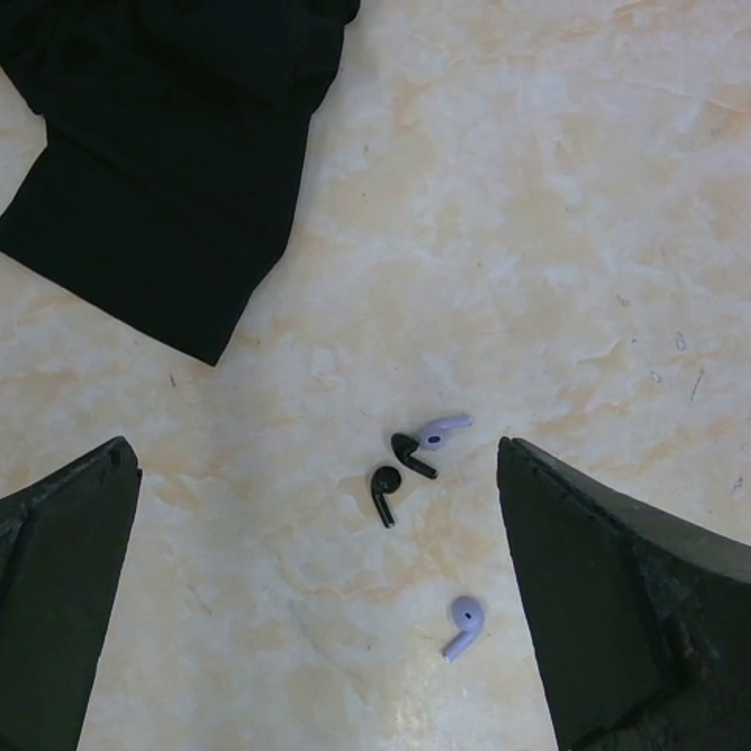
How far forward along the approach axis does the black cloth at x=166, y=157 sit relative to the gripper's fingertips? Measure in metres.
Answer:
About 0.257 m, forward only.
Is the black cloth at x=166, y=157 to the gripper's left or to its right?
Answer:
That's left.
